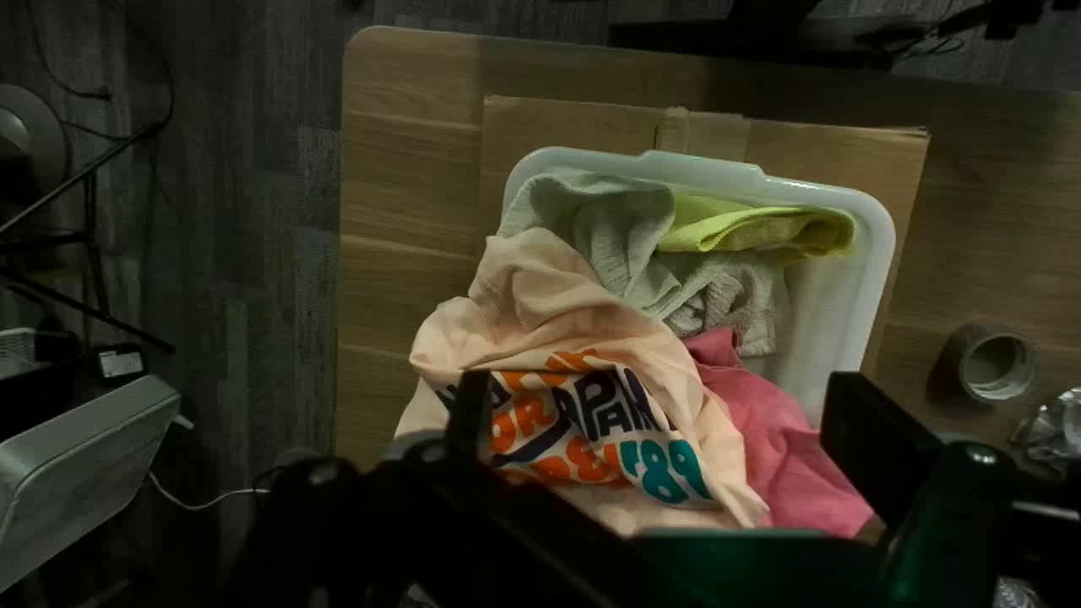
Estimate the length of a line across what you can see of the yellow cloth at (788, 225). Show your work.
True size ≈ 12.3 cm
Edge pixels: (674, 221), (853, 228)
Size in the image = √((853 - 674)² + (228 - 221)²) = 179 px
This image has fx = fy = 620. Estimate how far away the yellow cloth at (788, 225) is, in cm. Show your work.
Distance from the camera = focal length · true size / size in the image = 620 · 12.3 / 179 = 42.6 cm
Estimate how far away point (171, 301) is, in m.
1.826
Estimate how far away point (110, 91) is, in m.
1.689
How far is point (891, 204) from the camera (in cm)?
49.2
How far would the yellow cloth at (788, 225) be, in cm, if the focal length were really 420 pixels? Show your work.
Distance from the camera = focal length · true size / size in the image = 420 · 12.3 / 179 = 28.9 cm
